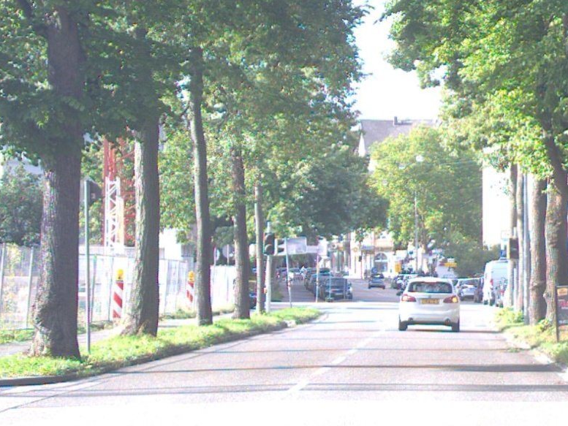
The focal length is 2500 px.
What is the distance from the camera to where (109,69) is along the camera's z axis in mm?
37632

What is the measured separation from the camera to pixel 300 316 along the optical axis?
78.5 m

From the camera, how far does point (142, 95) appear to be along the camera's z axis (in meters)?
37.9

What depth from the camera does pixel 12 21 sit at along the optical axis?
39.6 meters

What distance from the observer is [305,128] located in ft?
243

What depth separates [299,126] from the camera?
7352cm

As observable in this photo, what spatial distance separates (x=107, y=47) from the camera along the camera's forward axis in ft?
126
